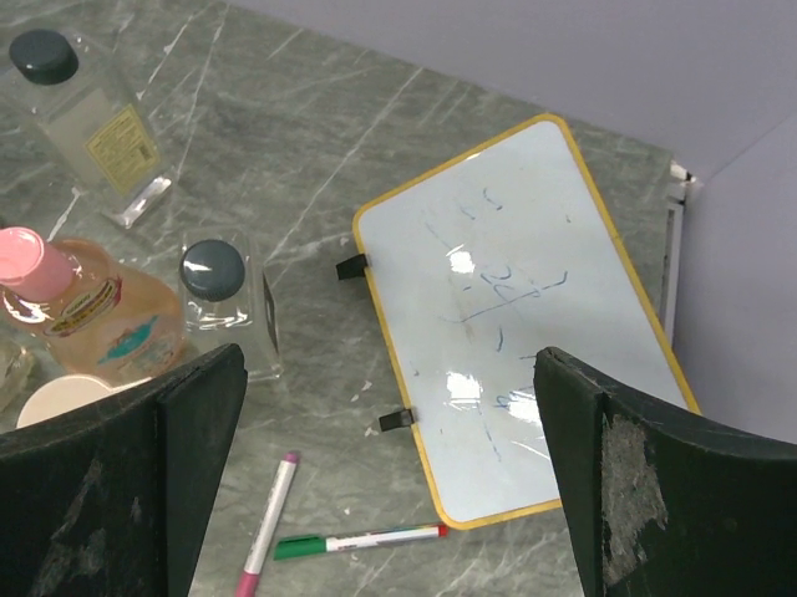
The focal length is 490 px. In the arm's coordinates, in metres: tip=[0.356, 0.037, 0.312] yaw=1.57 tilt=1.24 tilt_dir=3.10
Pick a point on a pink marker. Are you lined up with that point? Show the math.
Pink marker: pixel (287, 463)
Spot straight below the gripper: (359, 434)
Offset right in the picture ≈ -0.060 m
Offset up in the picture ≈ -0.026 m
Picture right, in the arm's axes = (cos(yaw), sin(yaw)) = (cos(1.57), sin(1.57)) = (0.001, 1.000)
Picture up, in the arm's axes = (-sin(yaw), cos(yaw)) = (-1.000, 0.001)
Move = offset right × picture right + offset up × picture up = -0.060 × (0.001, 1.000) + (-0.026) × (-1.000, 0.001) = (0.026, -0.060) m
Goal = tip + move = (0.356, 0.037) + (0.026, -0.060) = (0.382, -0.023) m
Length of the move = √(0.026² + (-0.060)²) = 0.065 m
Lined up (within 0.02 m)? 0.065 ≥ 0.02, so no
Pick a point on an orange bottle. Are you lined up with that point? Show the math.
Orange bottle: pixel (108, 320)
Spot straight below the gripper: (359, 434)
Offset right in the picture ≈ -0.165 m
Offset up in the picture ≈ 0.055 m
Picture right, in the arm's axes = (cos(yaw), sin(yaw)) = (cos(1.57), sin(1.57)) = (0.001, 1.000)
Picture up, in the arm's axes = (-sin(yaw), cos(yaw)) = (-1.000, 0.001)
Move = offset right × picture right + offset up × picture up = -0.165 × (0.001, 1.000) + 0.055 × (-1.000, 0.001) = (-0.055, -0.165) m
Goal = tip + move = (0.356, 0.037) + (-0.055, -0.165) = (0.301, -0.128) m
Length of the move = √((-0.055)² + (-0.165)²) = 0.174 m
Lined up (within 0.02 m)? 0.174 ≥ 0.02, so no
